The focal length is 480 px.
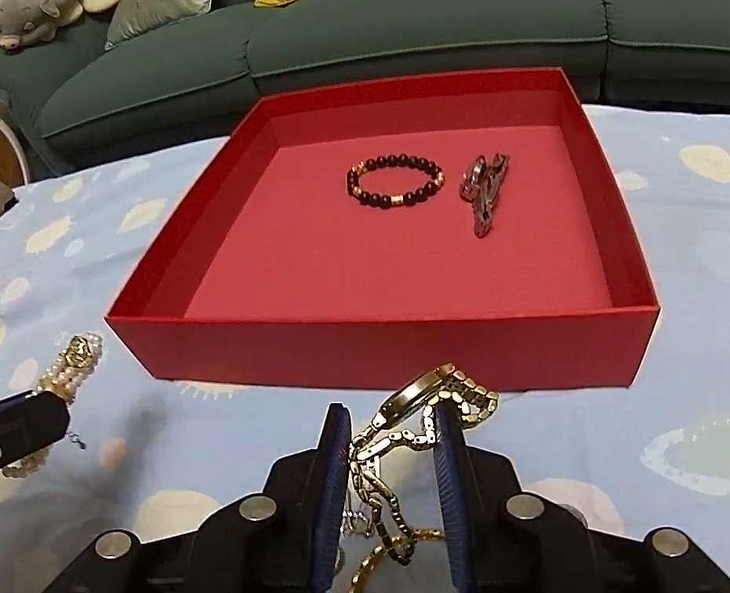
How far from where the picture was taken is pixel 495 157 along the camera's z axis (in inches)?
11.91

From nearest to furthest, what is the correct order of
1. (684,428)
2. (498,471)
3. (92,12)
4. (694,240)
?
(498,471)
(684,428)
(694,240)
(92,12)

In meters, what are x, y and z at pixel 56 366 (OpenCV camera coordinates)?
(-0.120, 0.027, 0.159)

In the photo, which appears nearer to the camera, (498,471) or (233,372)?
(498,471)

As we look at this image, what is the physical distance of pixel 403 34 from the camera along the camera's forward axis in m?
0.781

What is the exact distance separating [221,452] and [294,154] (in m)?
0.256

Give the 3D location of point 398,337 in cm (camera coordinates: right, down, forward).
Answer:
(1.2, 1.5, 17.8)

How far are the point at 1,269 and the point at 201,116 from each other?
69.1cm

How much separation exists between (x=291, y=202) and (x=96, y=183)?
11.12 inches

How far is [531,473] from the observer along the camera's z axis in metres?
0.168

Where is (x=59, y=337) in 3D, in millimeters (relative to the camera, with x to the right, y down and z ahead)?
(-216, 29, 292)

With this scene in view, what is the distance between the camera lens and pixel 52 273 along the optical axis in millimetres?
354

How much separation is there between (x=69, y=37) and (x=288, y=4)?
74.0cm

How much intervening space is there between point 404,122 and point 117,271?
0.247 meters

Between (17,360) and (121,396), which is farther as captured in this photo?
(17,360)

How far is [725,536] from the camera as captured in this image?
12.4 cm

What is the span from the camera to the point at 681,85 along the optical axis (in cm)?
71.3

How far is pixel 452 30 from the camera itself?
75.7 cm

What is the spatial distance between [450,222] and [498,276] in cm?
5.4

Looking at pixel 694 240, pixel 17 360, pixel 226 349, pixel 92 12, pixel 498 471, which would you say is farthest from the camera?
pixel 92 12

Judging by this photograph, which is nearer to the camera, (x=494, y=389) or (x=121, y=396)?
(x=494, y=389)

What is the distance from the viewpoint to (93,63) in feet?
3.616

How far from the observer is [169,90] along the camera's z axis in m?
0.935
